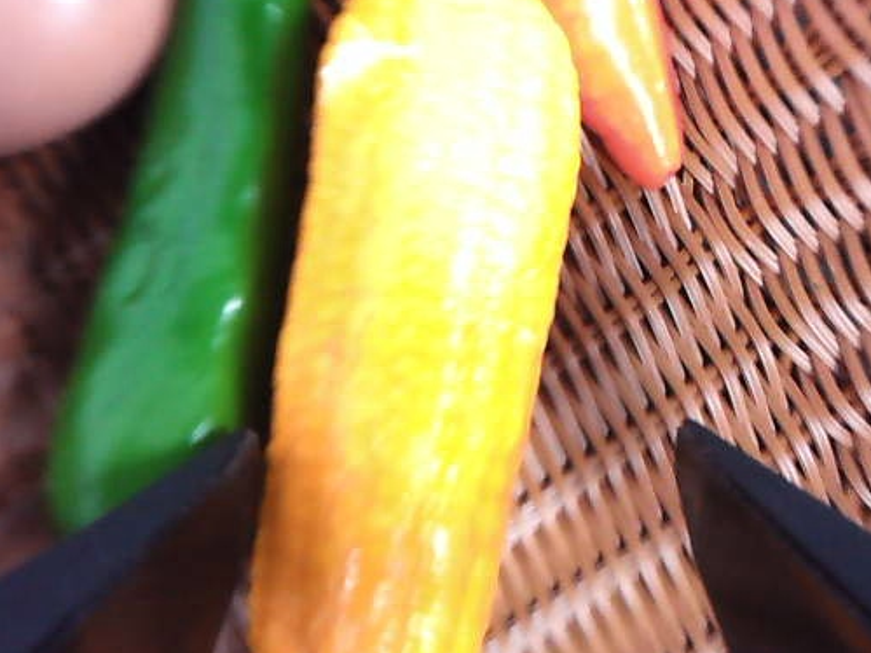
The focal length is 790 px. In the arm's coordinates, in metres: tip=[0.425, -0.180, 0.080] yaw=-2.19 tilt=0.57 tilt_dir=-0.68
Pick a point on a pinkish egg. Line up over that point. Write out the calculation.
Pinkish egg: at (23, 11)
Spot straight below the gripper: (476, 446)
Gap right in the picture ≈ -0.077 m
Gap up in the picture ≈ 0.073 m
Picture right, in the arm's axes = (cos(yaw), sin(yaw)) = (cos(-2.19), sin(-2.19)) = (-0.580, -0.814)
Picture up, in the arm's axes = (-sin(yaw), cos(yaw)) = (0.814, -0.580)
Move = gap right * picture right + gap up * picture up = -0.077 * (-0.580, -0.814) + 0.073 * (0.814, -0.580) = (0.104, 0.020) m
New position = tip + move = (0.425, -0.180) + (0.104, 0.020) = (0.529, -0.160) m
Length of the move = sqrt(0.104^2 + 0.020^2) = 0.106 m
Lined up before the move (within 0.02 m)? 0.106 >= 0.02, so no
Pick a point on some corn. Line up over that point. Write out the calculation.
Corn: at (425, 308)
Spot straight below the gripper: (476, 446)
Gap right in the picture ≈ -0.008 m
Gap up in the picture ≈ 0.020 m
Picture right, in the arm's axes = (cos(yaw), sin(yaw)) = (cos(-2.19), sin(-2.19)) = (-0.580, -0.814)
Picture up, in the arm's axes = (-sin(yaw), cos(yaw)) = (0.814, -0.580)
Move = gap right * picture right + gap up * picture up = -0.008 * (-0.580, -0.814) + 0.020 * (0.814, -0.580) = (0.021, -0.005) m
New position = tip + move = (0.425, -0.180) + (0.021, -0.005) = (0.446, -0.185) m
Length of the move = sqrt(0.021^2 + (-0.005)^2) = 0.022 m
Lined up before the move (within 0.02 m)? 0.022 >= 0.02, so no
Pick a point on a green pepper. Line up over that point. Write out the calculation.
Green pepper: at (196, 220)
Spot straight below the gripper: (476, 446)
Gap right in the picture ≈ -0.046 m
Gap up in the picture ≈ 0.036 m
Picture right, in the arm's axes = (cos(yaw), sin(yaw)) = (cos(-2.19), sin(-2.19)) = (-0.580, -0.814)
Picture up, in the arm's axes = (-sin(yaw), cos(yaw)) = (0.814, -0.580)
Move = gap right * picture right + gap up * picture up = -0.046 * (-0.580, -0.814) + 0.036 * (0.814, -0.580) = (0.056, 0.017) m
New position = tip + move = (0.425, -0.180) + (0.056, 0.017) = (0.481, -0.163) m
Length of the move = sqrt(0.056^2 + 0.017^2) = 0.059 m
Lined up before the move (within 0.02 m)? 0.059 >= 0.02, so no
